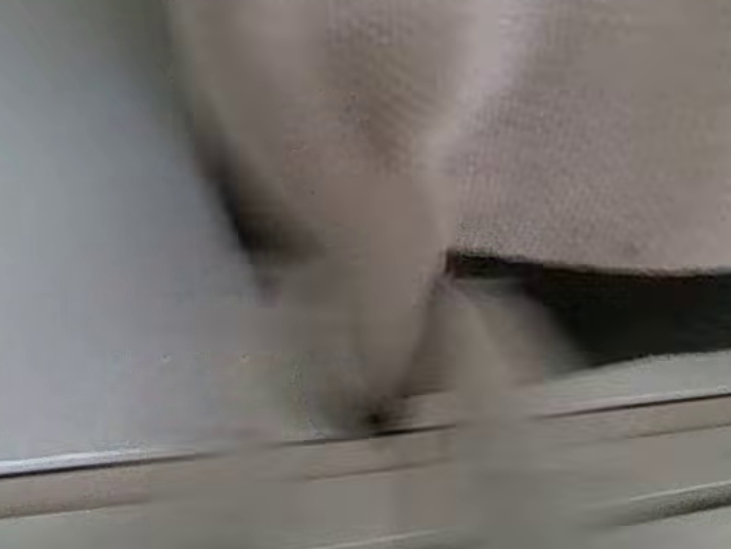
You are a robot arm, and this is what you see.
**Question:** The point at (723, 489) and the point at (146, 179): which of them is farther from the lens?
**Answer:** point at (723, 489)

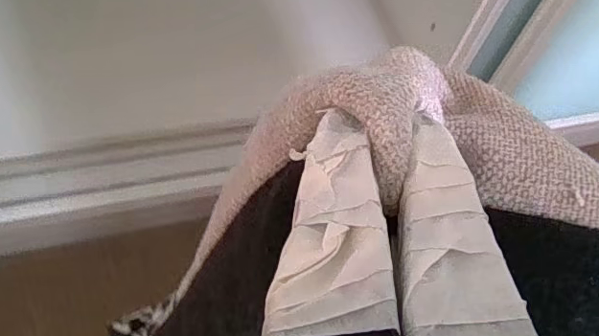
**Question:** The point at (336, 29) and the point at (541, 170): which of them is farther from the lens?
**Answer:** point at (336, 29)

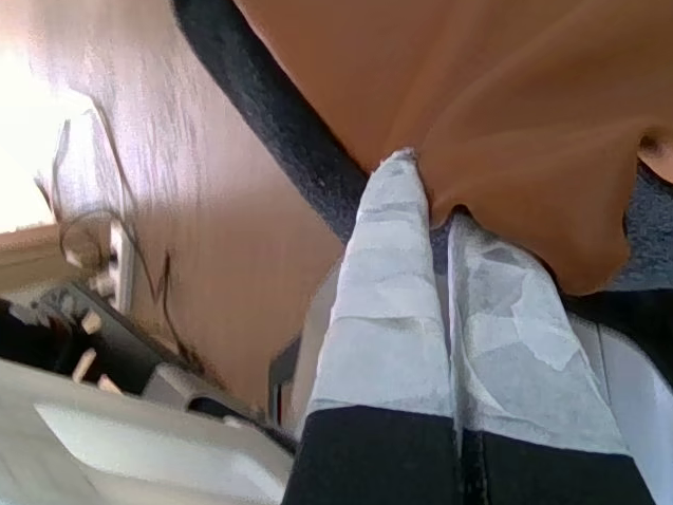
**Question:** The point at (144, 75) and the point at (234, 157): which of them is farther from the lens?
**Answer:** point at (144, 75)

